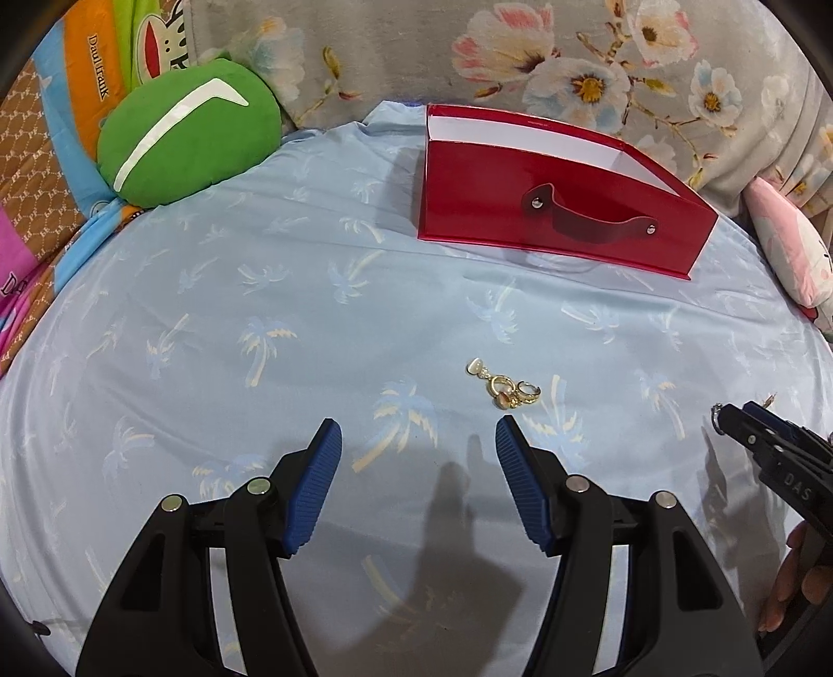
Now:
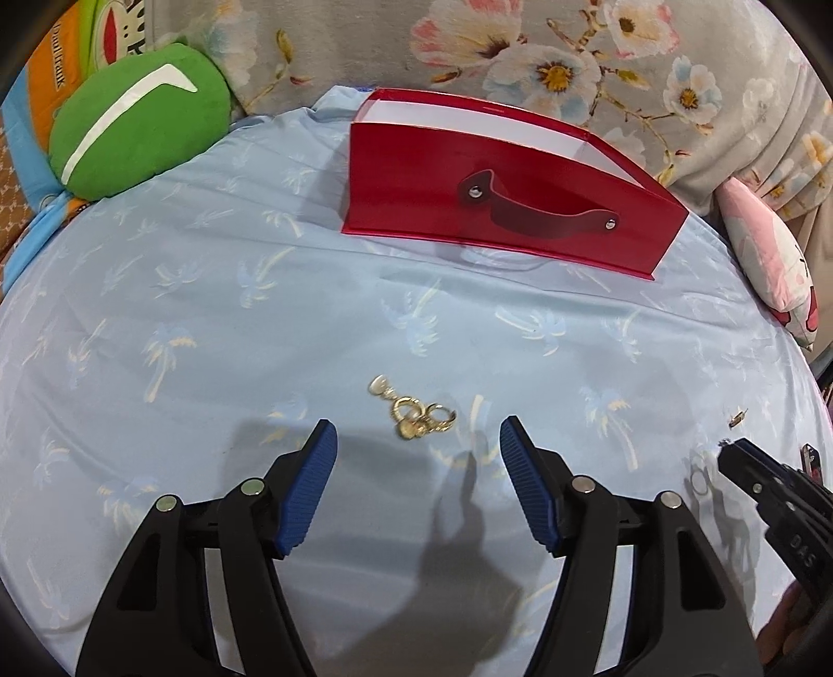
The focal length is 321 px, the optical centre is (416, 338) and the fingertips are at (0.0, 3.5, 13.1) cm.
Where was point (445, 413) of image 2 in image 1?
[532, 389]
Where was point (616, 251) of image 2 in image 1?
[656, 254]
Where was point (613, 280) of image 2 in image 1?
[655, 280]
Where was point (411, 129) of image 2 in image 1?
[479, 147]
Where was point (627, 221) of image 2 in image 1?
[665, 226]
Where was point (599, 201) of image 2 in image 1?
[641, 209]
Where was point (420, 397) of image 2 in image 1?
[510, 376]
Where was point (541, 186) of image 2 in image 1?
[593, 197]
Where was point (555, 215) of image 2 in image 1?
[605, 222]
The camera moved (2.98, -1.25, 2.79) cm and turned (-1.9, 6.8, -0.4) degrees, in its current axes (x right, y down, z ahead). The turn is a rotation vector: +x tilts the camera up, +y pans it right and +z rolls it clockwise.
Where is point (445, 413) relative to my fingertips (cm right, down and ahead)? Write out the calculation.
Match in image 1: (532, 389)
Lens distortion: too large to triangulate
Estimated depth ~ 15.0 cm
Right of the camera = (x - centre x) * depth / focal length = (445 - 416) * 15.0 / 321 = 1.4 cm
Down from the camera = (y - centre y) * depth / focal length = (413 - 338) * 15.0 / 321 = 3.5 cm
From the fingertips = (right, down, depth) - fingertips = (1.4, 3.5, 15.0) - (0.0, 3.5, 13.1) = (1.4, 0.0, 1.9) cm
Would the fingertips close on that exact spot? no
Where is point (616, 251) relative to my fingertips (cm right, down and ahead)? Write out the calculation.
Match in image 1: (656, 254)
Lens distortion: too large to triangulate
Estimated depth ~ 26.0 cm
Right of the camera ~ 19.4 cm
Down from the camera ~ -8.4 cm
From the fingertips = (right, down, depth) - fingertips = (19.4, -8.4, 26.0) - (0.0, 3.5, 13.1) = (19.4, -11.9, 12.9) cm
Would the fingertips close on that exact spot? no
